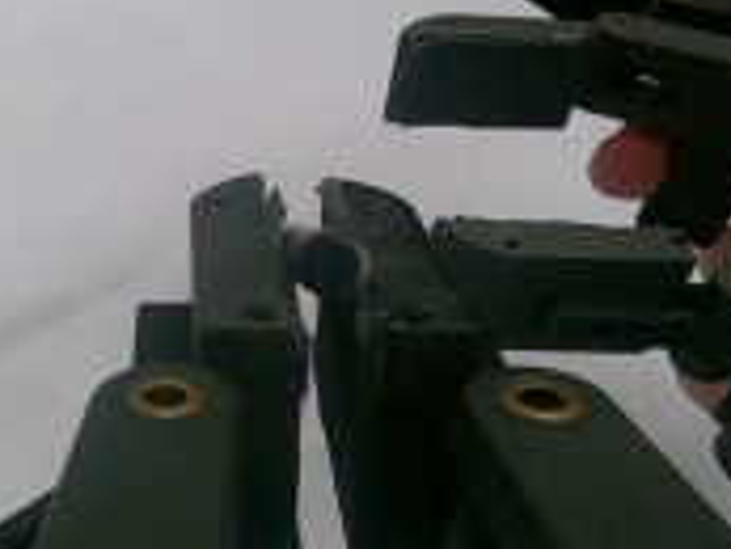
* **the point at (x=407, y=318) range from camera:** 85 millimetres
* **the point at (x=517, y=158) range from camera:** 410 millimetres
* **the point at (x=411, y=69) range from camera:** 189 millimetres
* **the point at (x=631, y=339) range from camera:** 160 millimetres
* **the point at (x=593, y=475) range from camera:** 70 millimetres
